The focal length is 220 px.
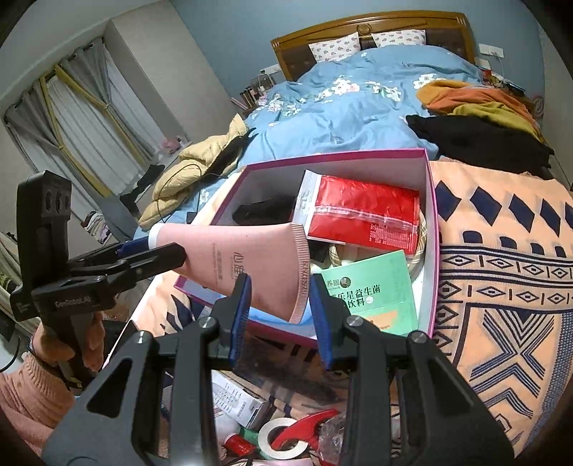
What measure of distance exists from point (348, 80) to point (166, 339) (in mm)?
1290

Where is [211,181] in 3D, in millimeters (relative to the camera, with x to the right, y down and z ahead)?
(-253, -165, 805)

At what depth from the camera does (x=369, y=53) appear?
1.01 metres

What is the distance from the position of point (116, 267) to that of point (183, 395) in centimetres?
10.8

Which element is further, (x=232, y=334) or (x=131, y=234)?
(x=131, y=234)

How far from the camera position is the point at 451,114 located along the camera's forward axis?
49.9 cm

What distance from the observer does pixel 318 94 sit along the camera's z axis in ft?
3.82

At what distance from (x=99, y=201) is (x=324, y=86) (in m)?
2.29

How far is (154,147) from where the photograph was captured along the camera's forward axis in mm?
2185

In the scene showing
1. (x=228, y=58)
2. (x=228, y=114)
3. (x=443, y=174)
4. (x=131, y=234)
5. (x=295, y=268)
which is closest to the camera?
(x=295, y=268)

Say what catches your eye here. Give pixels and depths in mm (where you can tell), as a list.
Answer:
- green carton (372, 290): 210 mm
- white carton (236, 402): 207 mm
- tape roll (282, 443)
- box (341, 157): 287 mm
- red pouch (361, 212): 268 mm

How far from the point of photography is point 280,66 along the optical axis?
70.87 inches

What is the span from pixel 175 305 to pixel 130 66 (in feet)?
8.33

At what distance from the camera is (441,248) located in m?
0.24

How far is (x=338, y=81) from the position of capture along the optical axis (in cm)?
100.2

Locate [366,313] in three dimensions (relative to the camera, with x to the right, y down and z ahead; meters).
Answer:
(0.092, 0.093, 0.204)

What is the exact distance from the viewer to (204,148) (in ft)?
2.93

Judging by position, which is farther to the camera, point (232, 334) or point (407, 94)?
point (407, 94)
